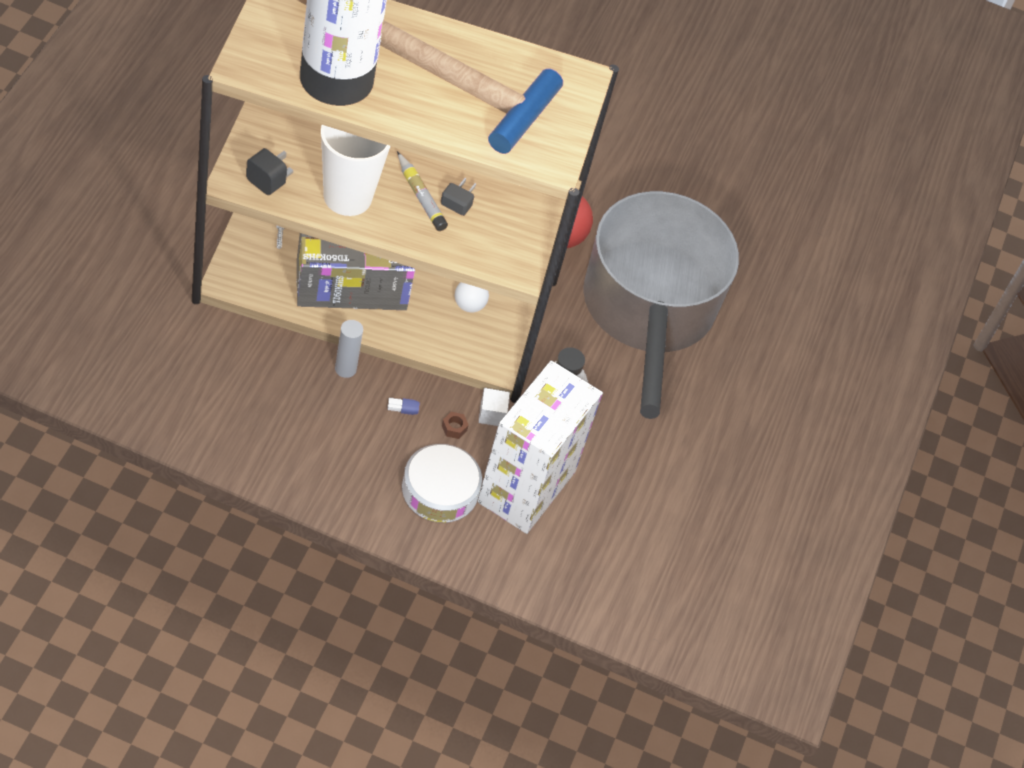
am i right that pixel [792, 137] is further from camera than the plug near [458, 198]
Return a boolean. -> true
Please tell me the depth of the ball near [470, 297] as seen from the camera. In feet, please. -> roughly 7.7 ft
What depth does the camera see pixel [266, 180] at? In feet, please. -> roughly 7.1 ft
